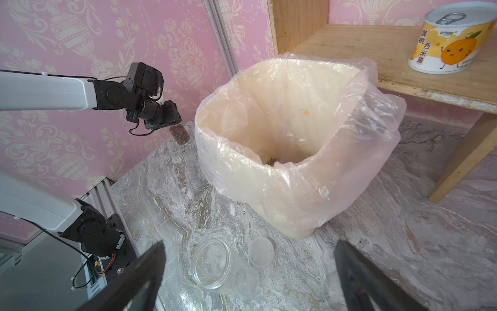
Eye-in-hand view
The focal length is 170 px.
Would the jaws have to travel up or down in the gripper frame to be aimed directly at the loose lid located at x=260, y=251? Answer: Down.
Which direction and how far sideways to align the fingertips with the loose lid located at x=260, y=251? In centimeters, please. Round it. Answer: 2 cm right.
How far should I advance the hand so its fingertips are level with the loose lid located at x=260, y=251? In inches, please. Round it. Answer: Approx. 7 in.
